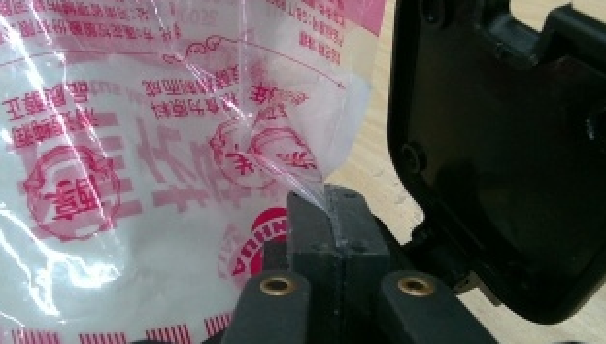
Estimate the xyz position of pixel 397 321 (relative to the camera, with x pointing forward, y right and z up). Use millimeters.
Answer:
(64, 14, -23)

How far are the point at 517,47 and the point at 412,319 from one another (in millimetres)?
53

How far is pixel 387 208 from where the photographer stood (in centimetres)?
24.5

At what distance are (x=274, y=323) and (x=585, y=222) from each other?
6.1cm

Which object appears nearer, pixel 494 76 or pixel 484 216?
pixel 494 76

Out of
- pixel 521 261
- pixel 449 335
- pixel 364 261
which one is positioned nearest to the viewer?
pixel 449 335

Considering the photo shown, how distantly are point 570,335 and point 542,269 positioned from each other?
11.6 cm

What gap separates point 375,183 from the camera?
0.258m

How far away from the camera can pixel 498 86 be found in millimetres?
89

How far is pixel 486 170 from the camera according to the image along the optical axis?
4.06 inches

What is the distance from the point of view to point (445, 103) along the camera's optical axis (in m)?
0.109

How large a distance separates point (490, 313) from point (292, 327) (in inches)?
6.59

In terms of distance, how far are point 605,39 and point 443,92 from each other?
4.5cm

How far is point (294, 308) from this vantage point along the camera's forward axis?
65 millimetres

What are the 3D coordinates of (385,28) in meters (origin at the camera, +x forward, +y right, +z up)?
(0.350, 0.066, 0.116)

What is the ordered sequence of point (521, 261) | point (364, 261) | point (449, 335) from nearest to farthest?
1. point (449, 335)
2. point (364, 261)
3. point (521, 261)

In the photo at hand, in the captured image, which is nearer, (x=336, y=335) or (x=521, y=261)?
(x=336, y=335)

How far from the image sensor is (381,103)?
29.9 centimetres

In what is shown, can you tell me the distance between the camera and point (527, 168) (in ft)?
0.295

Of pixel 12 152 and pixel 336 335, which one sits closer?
pixel 336 335

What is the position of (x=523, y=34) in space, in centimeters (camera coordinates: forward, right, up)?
(8.0, 4.0, 2.5)

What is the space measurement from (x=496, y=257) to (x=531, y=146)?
0.038m

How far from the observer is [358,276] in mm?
80
